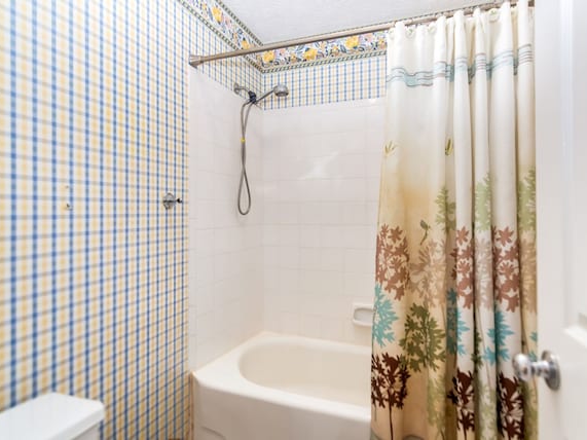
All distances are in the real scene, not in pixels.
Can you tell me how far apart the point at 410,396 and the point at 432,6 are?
197cm

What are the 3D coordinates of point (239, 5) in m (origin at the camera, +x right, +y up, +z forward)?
(-0.29, 1.16, 1.84)

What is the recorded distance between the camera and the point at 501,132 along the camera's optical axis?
119 cm

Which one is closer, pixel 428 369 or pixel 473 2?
pixel 428 369

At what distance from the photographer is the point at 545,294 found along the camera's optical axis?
707 millimetres

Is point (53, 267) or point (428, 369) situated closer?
point (53, 267)

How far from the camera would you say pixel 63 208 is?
3.58 ft

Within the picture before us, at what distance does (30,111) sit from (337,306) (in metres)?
1.77

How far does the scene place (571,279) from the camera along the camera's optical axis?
0.61m

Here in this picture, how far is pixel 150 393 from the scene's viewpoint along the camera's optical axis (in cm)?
143

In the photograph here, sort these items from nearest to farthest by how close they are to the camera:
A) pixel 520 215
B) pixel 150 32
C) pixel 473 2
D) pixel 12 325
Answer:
pixel 12 325
pixel 520 215
pixel 150 32
pixel 473 2

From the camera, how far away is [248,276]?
7.08 feet

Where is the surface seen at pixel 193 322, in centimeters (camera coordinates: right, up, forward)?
(-49, -50, 167)

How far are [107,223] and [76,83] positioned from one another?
1.55ft

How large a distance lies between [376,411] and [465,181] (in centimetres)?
96

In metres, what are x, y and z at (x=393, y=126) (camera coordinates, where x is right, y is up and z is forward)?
(0.40, 0.38, 1.35)

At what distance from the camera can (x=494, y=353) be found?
1.18 metres

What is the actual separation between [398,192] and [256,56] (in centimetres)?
150

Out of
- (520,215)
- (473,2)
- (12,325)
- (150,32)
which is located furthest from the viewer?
(473,2)

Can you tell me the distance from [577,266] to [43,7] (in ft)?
4.99

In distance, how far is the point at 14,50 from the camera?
3.19ft

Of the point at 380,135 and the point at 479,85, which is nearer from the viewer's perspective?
the point at 479,85

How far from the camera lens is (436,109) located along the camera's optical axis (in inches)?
50.6
